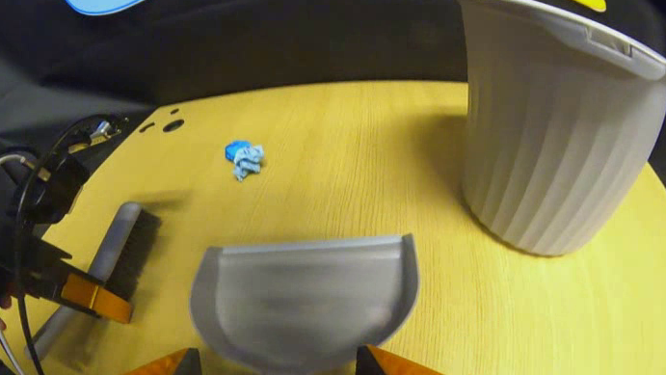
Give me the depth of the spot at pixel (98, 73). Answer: 55 centimetres.
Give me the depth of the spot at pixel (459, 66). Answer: 53 centimetres.
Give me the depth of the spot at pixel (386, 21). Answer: 46 centimetres.
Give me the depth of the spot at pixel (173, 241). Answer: 35 centimetres.
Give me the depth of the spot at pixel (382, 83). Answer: 60 centimetres.
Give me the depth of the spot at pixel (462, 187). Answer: 35 centimetres.
